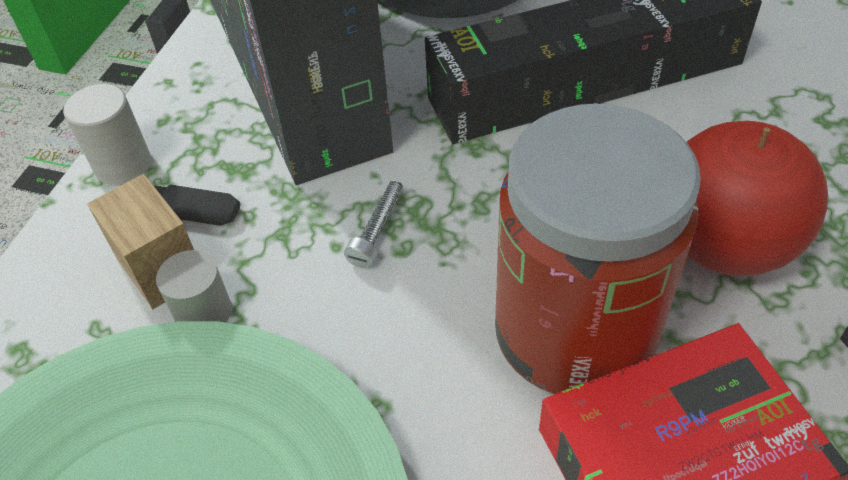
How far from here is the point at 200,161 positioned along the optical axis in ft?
1.52

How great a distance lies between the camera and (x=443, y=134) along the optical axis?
0.47 meters

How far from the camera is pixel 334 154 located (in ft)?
1.45

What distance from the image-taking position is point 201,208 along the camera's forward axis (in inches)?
16.84

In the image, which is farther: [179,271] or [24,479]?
[179,271]

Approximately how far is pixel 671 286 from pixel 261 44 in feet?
0.67

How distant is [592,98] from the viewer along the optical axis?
470mm

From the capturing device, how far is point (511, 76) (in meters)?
0.44

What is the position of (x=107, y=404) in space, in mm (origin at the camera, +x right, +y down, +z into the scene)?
(-136, 70, 359)

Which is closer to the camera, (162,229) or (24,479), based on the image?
(24,479)

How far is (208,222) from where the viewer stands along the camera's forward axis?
0.43 m

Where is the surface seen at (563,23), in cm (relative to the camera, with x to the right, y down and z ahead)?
(7.5, -11.7, 45.2)

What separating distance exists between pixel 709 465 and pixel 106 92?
337 mm

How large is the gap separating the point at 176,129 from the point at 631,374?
0.956ft

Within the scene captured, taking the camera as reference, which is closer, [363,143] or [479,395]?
[479,395]

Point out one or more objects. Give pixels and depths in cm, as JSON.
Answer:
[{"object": "cylinder", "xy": [108, 133], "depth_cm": 42.6}, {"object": "jar", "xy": [591, 242], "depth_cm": 27.8}]

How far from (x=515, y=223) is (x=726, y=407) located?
0.367 ft

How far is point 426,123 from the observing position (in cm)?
47.3
